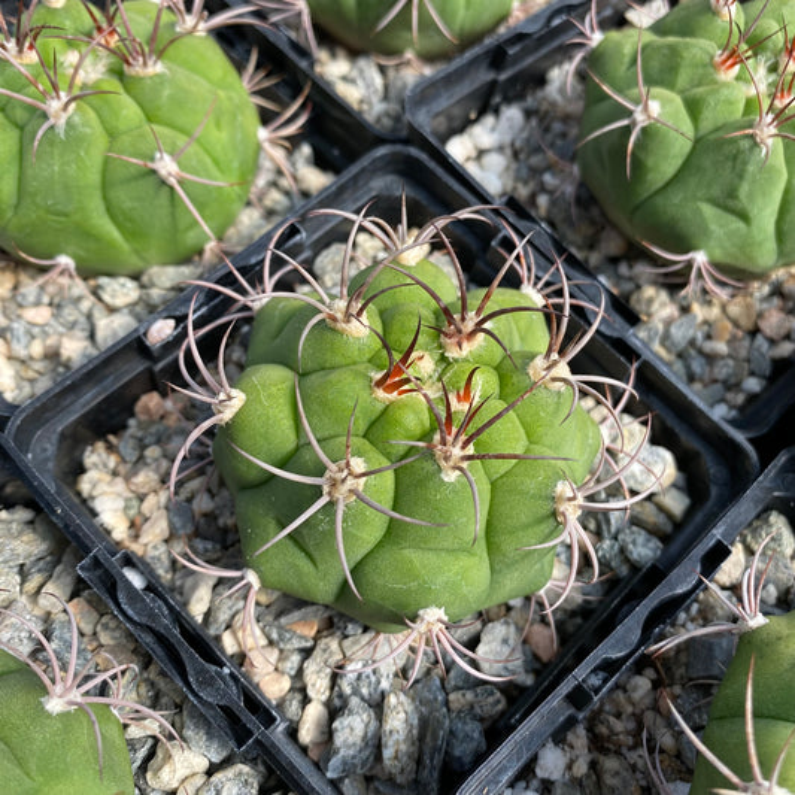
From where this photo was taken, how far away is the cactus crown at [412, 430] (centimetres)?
Around 15.0 cm.
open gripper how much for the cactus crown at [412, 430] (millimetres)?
About 58 mm.
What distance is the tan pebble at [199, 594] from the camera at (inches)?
About 7.1 in.
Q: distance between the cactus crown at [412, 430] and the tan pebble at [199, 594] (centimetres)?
About 4.9 cm, straight-line.
